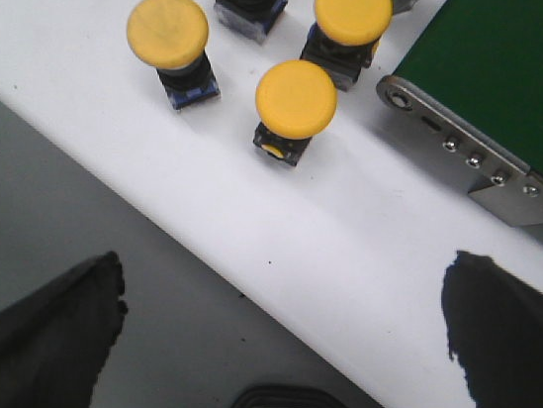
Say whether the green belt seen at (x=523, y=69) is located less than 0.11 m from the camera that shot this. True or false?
false
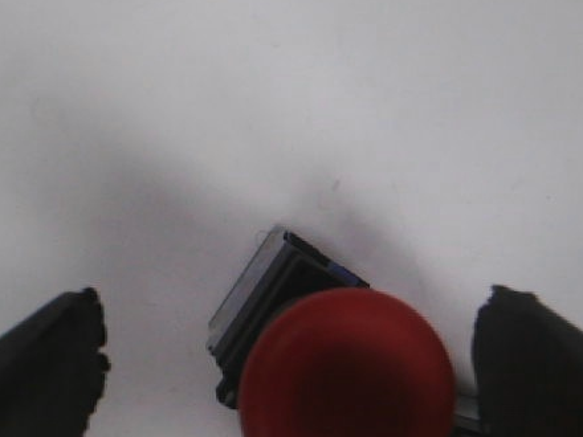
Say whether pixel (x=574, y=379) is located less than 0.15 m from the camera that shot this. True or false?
true
